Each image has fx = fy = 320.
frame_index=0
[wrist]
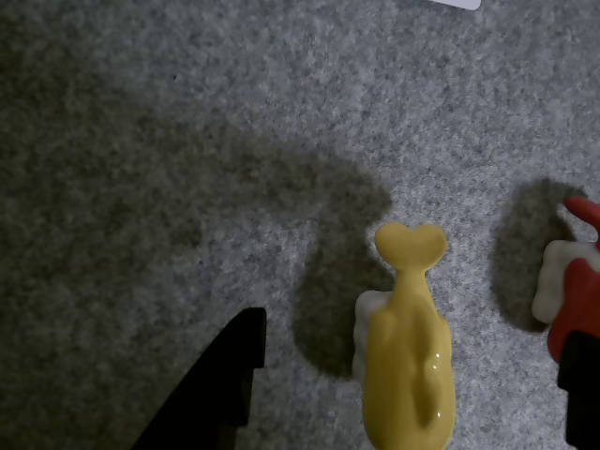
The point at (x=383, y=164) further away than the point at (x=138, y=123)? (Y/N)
Y
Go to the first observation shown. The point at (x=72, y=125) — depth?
around 0.137 m
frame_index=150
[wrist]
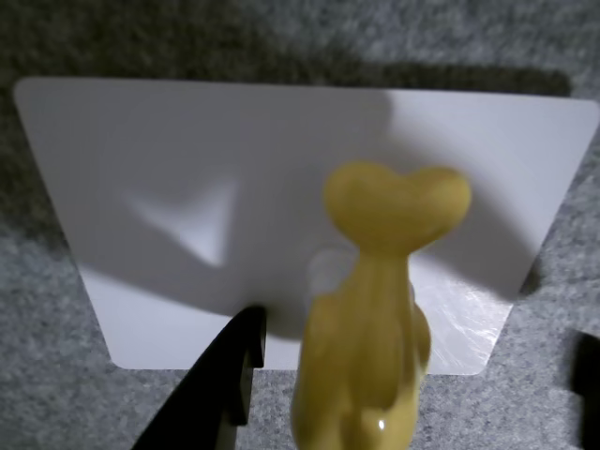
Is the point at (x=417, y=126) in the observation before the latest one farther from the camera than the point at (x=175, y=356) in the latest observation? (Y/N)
Y
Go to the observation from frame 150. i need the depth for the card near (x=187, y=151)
around 0.090 m
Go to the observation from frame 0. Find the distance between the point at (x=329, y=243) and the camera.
around 0.166 m
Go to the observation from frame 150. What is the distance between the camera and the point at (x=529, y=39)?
around 0.076 m
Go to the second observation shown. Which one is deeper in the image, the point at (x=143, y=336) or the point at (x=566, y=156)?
the point at (x=143, y=336)
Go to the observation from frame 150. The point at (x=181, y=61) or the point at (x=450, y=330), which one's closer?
the point at (x=181, y=61)
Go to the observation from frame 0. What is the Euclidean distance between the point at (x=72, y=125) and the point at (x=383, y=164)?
around 0.145 m
